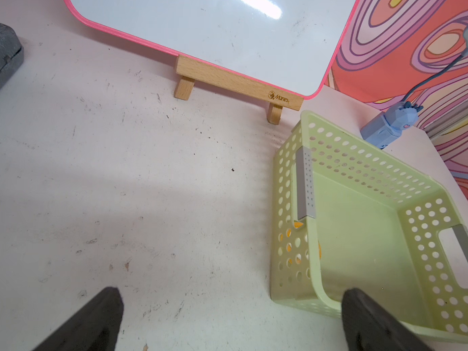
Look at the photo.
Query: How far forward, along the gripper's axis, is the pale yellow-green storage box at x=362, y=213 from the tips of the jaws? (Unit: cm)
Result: 23.9
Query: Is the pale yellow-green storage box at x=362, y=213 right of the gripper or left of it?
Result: right
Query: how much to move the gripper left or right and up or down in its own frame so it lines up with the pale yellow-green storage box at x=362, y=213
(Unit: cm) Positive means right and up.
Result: 21.0, -13.3
